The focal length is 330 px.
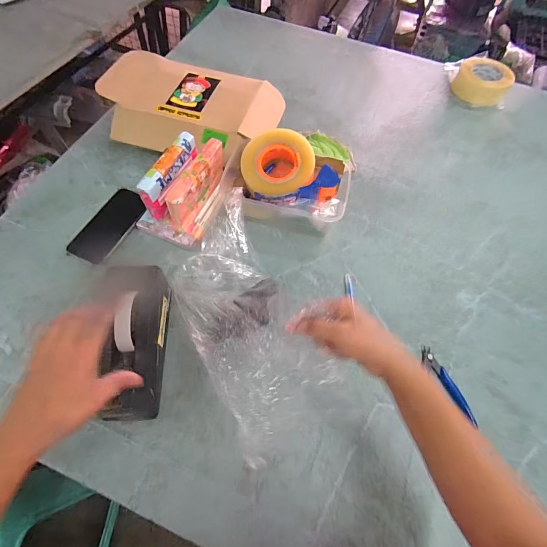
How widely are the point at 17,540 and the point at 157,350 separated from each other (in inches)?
22.96

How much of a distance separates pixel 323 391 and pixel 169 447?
231 millimetres

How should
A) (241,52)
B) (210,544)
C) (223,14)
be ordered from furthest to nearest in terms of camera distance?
(223,14), (241,52), (210,544)

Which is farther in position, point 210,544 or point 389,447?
point 389,447

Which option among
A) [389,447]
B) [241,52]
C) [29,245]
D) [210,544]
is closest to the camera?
[210,544]

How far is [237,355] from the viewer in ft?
1.262

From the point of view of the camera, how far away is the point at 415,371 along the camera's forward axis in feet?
1.040

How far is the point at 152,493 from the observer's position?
443 millimetres

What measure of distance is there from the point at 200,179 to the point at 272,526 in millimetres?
518

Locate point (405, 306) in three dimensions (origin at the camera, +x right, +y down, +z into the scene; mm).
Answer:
(230, 57, 587)

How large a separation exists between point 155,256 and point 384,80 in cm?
75.1

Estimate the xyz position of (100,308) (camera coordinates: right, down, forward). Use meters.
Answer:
(-0.178, 0.036, 0.337)

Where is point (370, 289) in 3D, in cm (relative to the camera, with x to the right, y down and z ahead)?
(17.2, 2.7, 59.0)

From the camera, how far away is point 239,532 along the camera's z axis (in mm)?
430

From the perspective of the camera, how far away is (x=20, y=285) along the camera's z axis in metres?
0.559

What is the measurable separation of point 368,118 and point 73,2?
125.5cm

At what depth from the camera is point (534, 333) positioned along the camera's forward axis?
579mm

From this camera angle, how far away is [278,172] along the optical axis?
65.4 centimetres

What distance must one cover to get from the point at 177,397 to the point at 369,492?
0.295m

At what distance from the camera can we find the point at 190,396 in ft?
1.613

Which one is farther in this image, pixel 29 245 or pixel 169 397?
pixel 29 245

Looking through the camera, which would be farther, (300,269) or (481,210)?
(481,210)

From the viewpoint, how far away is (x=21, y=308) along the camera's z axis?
1.795 feet
